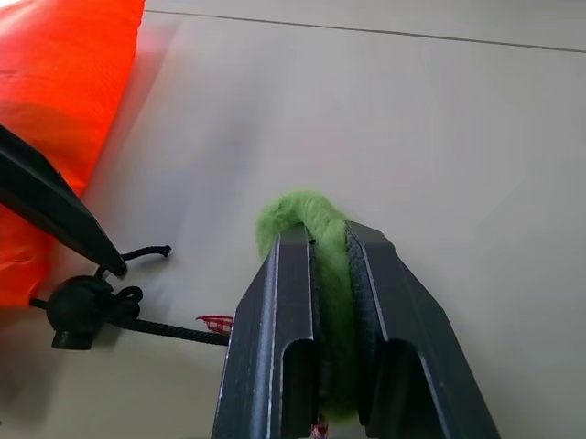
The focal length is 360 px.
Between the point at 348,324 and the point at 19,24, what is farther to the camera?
the point at 19,24

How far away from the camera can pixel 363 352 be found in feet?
0.211

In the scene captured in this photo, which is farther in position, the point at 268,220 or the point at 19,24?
the point at 19,24

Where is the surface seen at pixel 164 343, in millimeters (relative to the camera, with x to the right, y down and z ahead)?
(-38, 38, 110)

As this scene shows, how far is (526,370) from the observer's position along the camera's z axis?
9.1 centimetres

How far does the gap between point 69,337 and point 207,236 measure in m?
0.052

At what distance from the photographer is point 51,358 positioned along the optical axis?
0.112 m

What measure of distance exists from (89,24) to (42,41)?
2.5cm

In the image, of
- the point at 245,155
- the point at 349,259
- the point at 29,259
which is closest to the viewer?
the point at 349,259

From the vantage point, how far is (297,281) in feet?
0.215

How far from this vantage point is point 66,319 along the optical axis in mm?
101

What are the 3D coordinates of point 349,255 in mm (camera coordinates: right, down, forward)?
(14, 8, 83)

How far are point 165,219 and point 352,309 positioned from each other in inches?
3.58

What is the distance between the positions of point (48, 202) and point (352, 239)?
0.294 ft

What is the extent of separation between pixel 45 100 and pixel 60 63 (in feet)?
0.081

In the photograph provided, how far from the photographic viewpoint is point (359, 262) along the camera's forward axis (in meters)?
0.074

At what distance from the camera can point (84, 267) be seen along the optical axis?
129mm

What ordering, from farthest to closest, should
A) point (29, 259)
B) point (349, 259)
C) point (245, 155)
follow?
point (245, 155) > point (29, 259) > point (349, 259)

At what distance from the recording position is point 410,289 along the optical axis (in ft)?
0.216

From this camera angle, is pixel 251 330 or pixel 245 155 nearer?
pixel 251 330

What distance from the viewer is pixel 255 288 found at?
68 mm

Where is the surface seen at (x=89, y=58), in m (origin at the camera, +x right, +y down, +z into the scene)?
(-0.094, -0.076, 0.168)

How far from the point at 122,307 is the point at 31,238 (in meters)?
0.039
